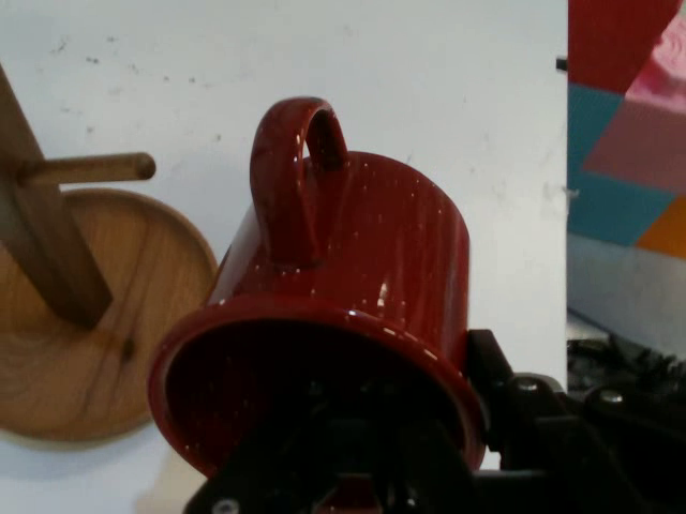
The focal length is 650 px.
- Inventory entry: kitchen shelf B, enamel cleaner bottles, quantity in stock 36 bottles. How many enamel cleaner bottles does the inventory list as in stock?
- The inventory lists 36 bottles in stock.
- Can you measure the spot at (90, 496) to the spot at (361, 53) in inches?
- Roughly 13.7 inches
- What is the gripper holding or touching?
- A red mug
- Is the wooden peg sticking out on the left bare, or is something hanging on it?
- The wooden peg is bare.
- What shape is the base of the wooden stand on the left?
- The base of the wooden stand is round.
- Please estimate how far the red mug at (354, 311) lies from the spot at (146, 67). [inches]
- Roughly 15.2 inches
